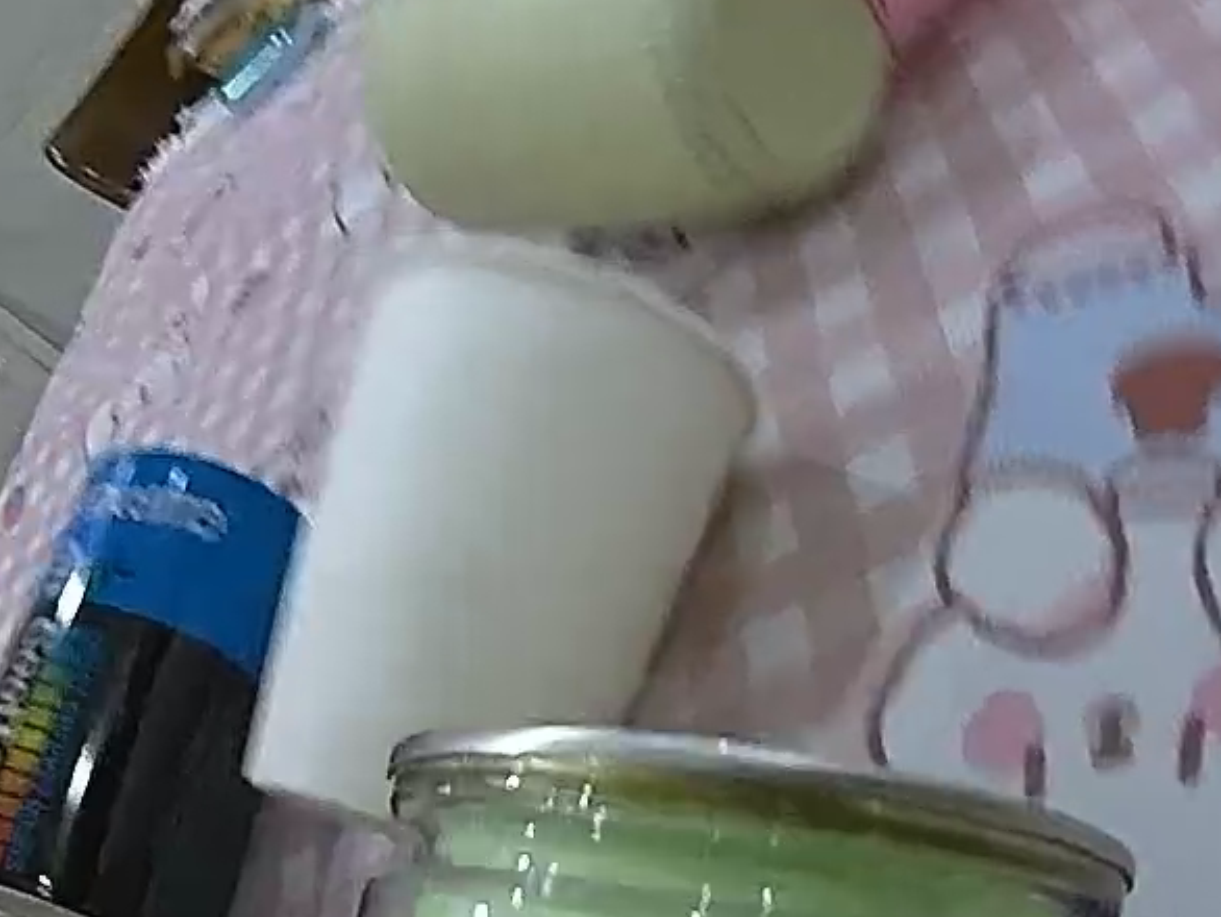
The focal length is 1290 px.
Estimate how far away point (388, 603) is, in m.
0.183
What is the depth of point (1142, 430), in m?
0.184
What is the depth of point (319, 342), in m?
0.403
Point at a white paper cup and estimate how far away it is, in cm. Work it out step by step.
Pixel: (538, 432)
Opposite edges: (320, 492), (672, 603)
Apparent size = √((672 − 320)² + (603 − 492)²) = 369 px
True size ≈ 5.8 cm
Distance = focal length × true size / apparent size = 1290 × 5.8 / 369 = 20.3 cm
